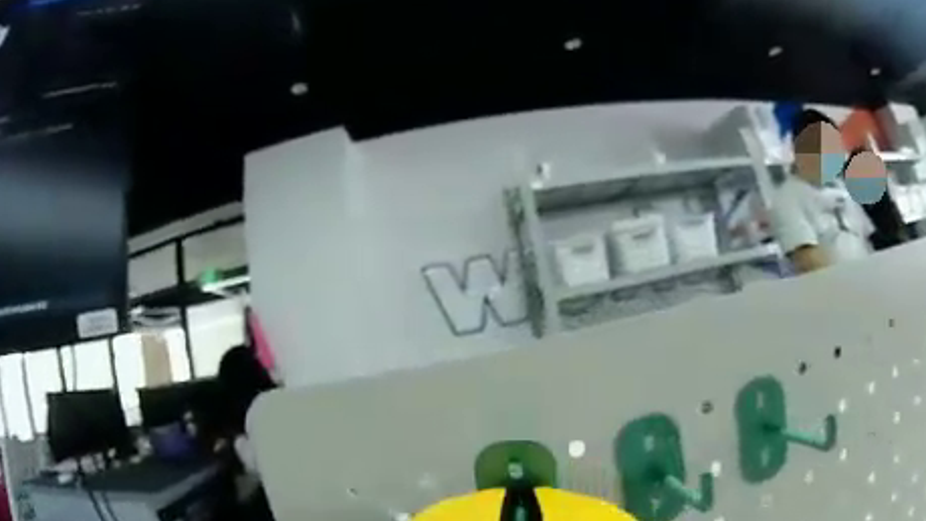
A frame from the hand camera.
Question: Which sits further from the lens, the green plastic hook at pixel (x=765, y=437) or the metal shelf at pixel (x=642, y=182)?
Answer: The metal shelf.

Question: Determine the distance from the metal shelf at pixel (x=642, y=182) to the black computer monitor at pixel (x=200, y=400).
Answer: 336.0 centimeters.

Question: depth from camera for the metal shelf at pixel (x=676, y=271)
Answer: 214.3 centimeters.

